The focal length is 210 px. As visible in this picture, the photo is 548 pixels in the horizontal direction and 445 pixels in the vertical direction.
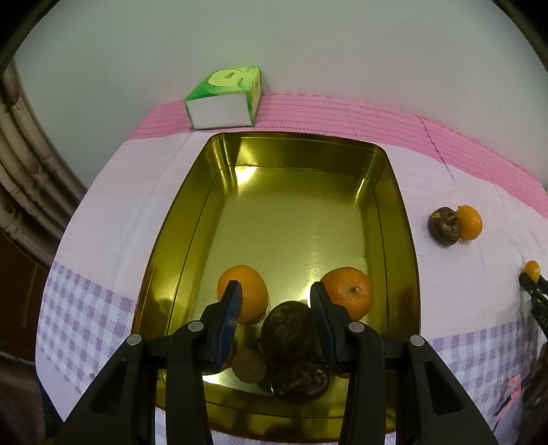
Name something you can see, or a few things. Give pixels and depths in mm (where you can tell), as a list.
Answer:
- gold tray (404, 219): 134 mm
- dark brown fruit (288, 329)
- green tissue pack (226, 99): 239 mm

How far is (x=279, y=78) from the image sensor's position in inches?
12.18

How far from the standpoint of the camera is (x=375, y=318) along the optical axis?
0.142 metres

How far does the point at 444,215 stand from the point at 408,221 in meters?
0.084

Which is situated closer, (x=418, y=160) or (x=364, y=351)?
(x=364, y=351)

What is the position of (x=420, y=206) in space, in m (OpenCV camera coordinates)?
(0.165, -0.029, 0.197)

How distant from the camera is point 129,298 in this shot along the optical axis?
0.154 m

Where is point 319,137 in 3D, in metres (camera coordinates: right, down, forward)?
(0.042, -0.091, 0.186)

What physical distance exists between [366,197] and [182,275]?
192 mm

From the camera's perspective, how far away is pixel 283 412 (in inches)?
4.31

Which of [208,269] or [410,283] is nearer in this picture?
[410,283]

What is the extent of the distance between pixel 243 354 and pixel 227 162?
19.1 centimetres

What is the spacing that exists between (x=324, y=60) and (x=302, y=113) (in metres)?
0.119

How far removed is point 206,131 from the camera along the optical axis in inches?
10.94

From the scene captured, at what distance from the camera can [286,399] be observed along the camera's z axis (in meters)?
0.103

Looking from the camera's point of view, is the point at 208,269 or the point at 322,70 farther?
the point at 322,70

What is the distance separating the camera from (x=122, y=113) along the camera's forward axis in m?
0.375

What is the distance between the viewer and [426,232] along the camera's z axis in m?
0.180
